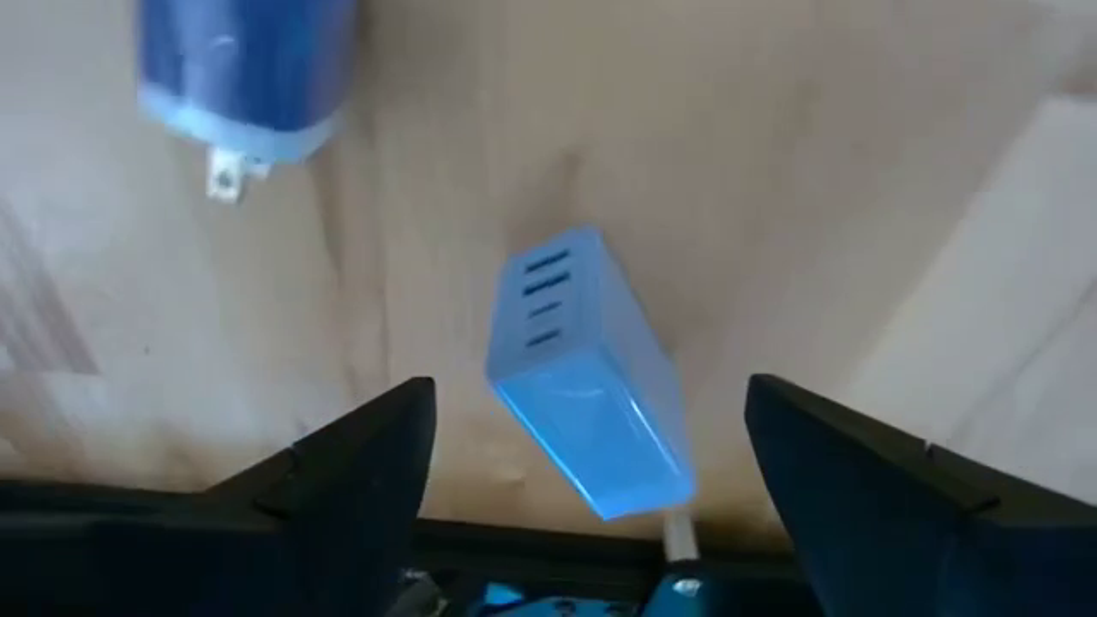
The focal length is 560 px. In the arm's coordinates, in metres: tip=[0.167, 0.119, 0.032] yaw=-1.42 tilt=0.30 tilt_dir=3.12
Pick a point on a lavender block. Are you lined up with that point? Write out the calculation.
Lavender block: pixel (592, 403)
Spot straight below the gripper: (600, 399)
Offset right in the image ≈ -0.001 m
Offset up in the image ≈ 0.000 m
Image right, in the arm's axes = (cos(yaw), sin(yaw)) = (cos(-1.42), sin(-1.42)) = (0.150, -0.989)
Image up, in the arm's axes = (-sin(yaw), cos(yaw)) = (0.989, 0.150)
Move = offset right × image right + offset up × image up = -0.001 × (0.150, -0.989) + 0.000 × (0.989, 0.150) = (0.000, 0.001) m
Target = tip + move = (0.167, 0.119) + (0.000, 0.001) = (0.167, 0.120) m
Distance to move = √(0.000² + 0.001²) = 0.001 m
Lined up (within 0.02 m)? 0.001 < 0.02, so yes
